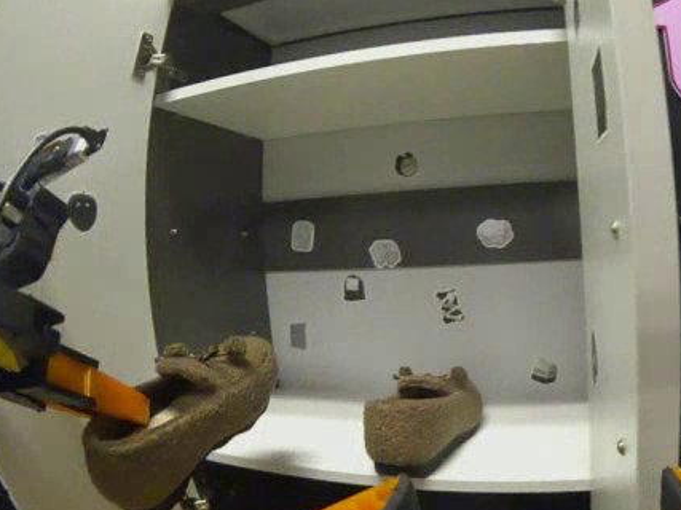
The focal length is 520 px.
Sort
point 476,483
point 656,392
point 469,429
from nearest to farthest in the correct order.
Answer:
point 656,392, point 476,483, point 469,429

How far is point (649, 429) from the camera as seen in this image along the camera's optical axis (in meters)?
0.14

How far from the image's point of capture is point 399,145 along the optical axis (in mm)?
760

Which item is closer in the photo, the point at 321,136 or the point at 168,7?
the point at 168,7

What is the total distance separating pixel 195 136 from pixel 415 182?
0.34 m

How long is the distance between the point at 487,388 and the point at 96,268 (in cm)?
56.3

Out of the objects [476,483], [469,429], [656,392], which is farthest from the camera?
[469,429]

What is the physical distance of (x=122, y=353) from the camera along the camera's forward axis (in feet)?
1.76

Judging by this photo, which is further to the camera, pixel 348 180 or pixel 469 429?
pixel 348 180

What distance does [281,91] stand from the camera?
0.59m

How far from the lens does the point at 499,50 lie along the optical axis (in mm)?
441

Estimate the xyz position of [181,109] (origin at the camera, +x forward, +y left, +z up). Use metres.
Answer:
(0.634, 0.225, 0.208)

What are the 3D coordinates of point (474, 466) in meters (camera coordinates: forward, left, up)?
(0.478, -0.123, -0.252)

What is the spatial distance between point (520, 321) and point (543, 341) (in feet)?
0.16

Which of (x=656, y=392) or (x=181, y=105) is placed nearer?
(x=656, y=392)

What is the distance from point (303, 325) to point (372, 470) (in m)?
0.37

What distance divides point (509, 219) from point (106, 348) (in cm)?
56.5

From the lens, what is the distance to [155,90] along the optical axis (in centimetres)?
59.1

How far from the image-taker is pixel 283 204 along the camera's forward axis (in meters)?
0.84

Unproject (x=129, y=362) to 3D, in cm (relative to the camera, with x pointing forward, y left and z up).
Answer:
(54.6, 25.4, -13.5)

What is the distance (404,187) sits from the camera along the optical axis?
75.8 centimetres

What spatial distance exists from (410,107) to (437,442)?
48.0 cm

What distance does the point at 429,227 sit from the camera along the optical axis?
744mm
